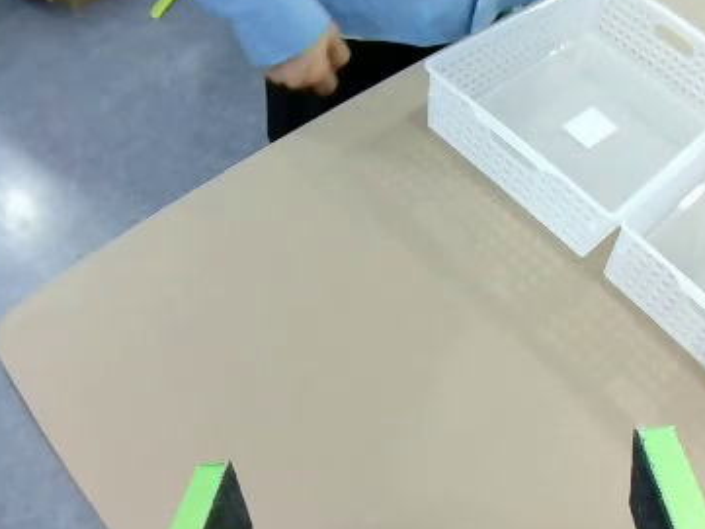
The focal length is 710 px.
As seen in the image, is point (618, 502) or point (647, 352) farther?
point (647, 352)

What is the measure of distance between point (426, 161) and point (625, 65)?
0.286 m

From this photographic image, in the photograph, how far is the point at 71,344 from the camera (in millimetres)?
514

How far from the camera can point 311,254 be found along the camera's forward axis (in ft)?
1.869

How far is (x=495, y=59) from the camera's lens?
658 mm

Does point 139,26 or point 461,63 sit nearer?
point 461,63

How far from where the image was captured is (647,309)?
0.552 meters

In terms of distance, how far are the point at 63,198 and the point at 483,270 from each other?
4.684 ft

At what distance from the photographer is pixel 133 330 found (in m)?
0.524

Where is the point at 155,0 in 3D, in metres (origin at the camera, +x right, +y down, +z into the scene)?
(-0.647, -0.854, 2.142)

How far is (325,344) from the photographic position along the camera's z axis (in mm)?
528

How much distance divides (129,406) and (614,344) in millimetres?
376

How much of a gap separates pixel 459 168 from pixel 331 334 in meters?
0.203

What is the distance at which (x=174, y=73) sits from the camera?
1.956m

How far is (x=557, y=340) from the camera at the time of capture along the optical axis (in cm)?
54.0

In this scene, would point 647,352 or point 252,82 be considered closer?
point 647,352

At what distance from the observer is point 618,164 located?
25.41 inches

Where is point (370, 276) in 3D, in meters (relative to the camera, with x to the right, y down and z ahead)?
(0.014, 0.009, 0.562)

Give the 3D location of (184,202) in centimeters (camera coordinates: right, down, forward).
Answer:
(-14.3, -5.3, 59.0)

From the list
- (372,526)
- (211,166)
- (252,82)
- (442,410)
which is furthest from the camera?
(252,82)

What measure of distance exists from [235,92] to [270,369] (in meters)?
1.536

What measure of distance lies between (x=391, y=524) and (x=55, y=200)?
59.66 inches

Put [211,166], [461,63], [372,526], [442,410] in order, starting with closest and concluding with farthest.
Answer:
[372,526], [442,410], [461,63], [211,166]
